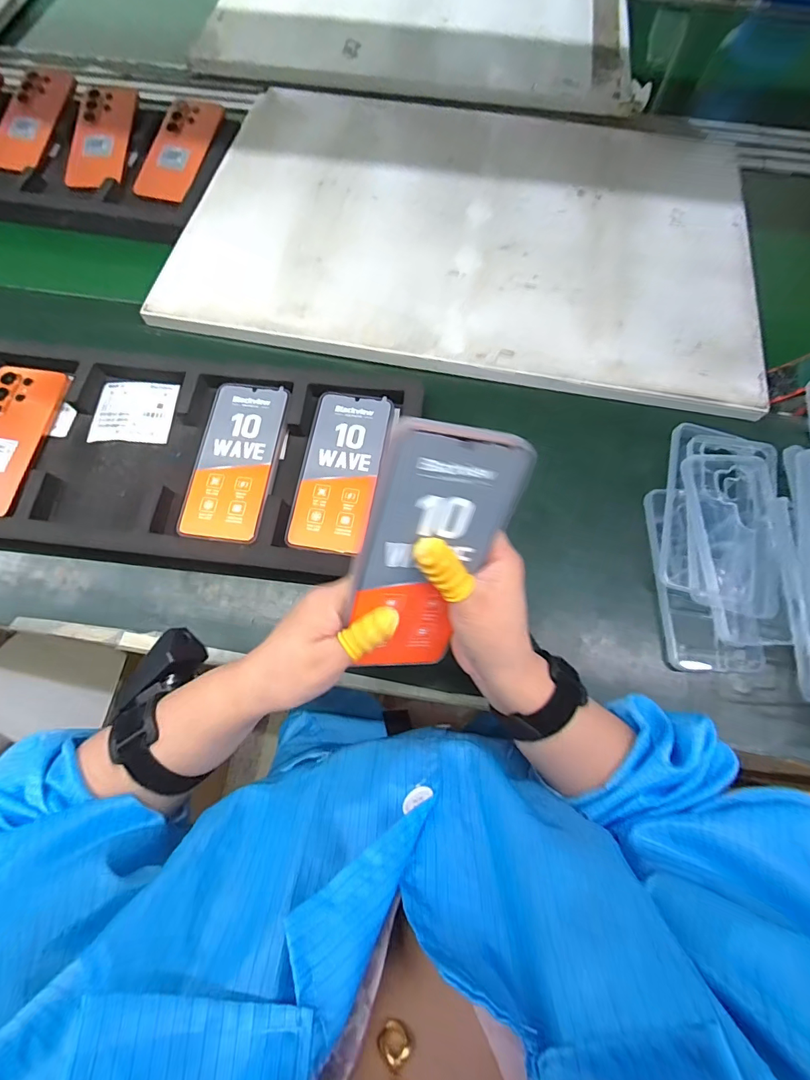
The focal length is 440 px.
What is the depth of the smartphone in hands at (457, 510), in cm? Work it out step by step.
Edge pixels: (467, 426), (402, 665)
True size parallel to the image plane ≈ 14.7 cm
Apparent size = sqrt((467 - 402)^2 + (665 - 426)^2) = 248 px
Depth = focal length * true size / apparent size = 440 * 14.7 / 248 = 26.1 cm
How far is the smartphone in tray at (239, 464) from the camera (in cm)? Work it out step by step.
Edge pixels: (256, 386), (213, 540)
True size parallel to the image plane ≈ 16.1 cm
Apparent size = sqrt((256 - 213)^2 + (540 - 386)^2) = 160 px
Depth = focal length * true size / apparent size = 440 * 16.1 / 160 = 44.3 cm
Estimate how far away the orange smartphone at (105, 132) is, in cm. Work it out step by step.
Edge pixels: (111, 87), (90, 190)
True size parallel to the image plane ≈ 14.5 cm
Apparent size = sqrt((111 - 90)^2 + (190 - 87)^2) = 105 px
Depth = focal length * true size / apparent size = 440 * 14.5 / 105 = 60.8 cm
